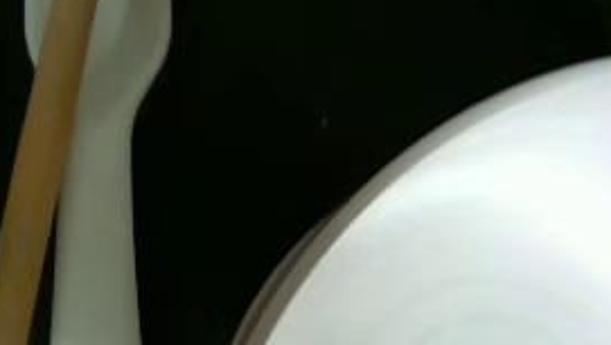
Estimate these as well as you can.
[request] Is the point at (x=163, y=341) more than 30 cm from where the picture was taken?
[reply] No
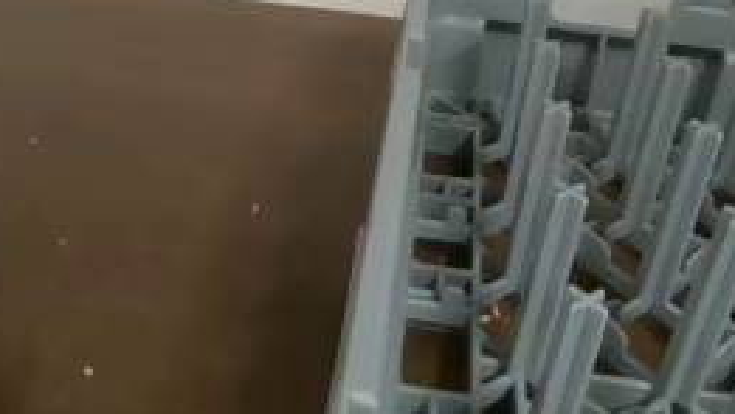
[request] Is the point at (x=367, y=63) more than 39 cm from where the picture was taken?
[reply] Yes
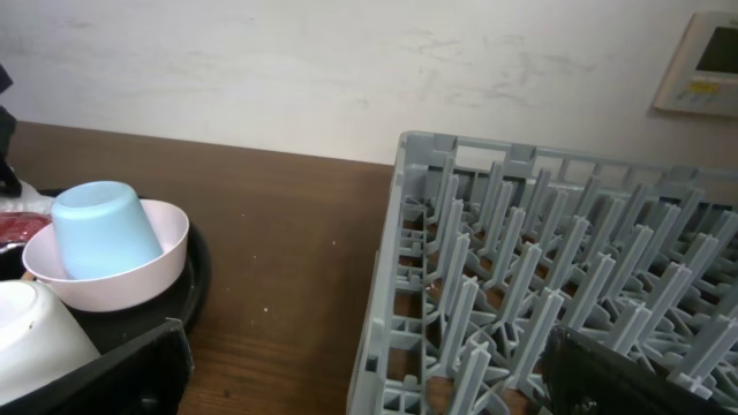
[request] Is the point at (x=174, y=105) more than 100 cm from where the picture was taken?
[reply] No
